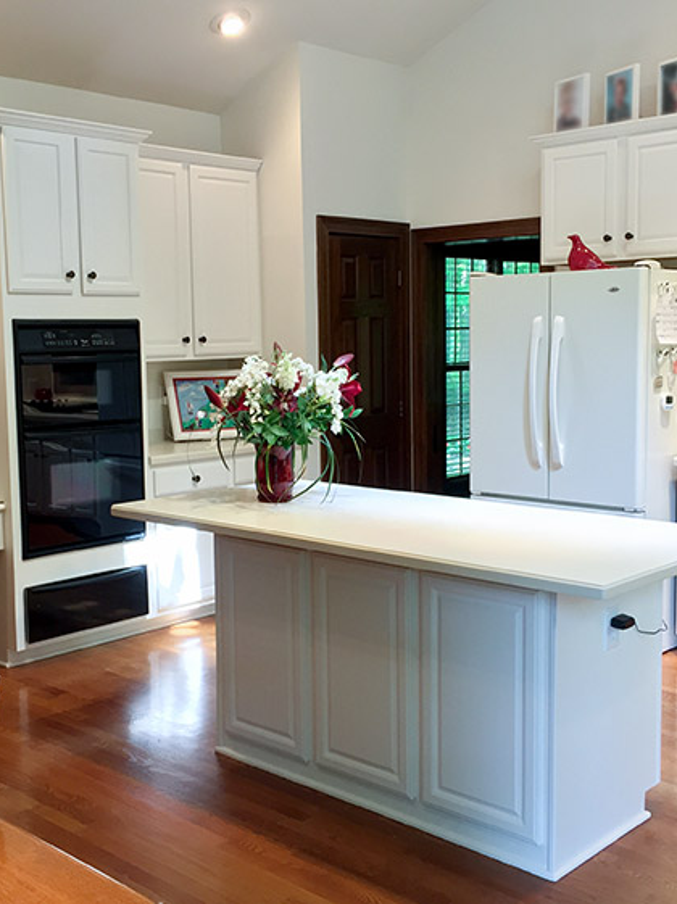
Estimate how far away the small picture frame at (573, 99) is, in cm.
527.7
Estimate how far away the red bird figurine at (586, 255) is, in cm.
487.1
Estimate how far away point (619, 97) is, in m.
5.13
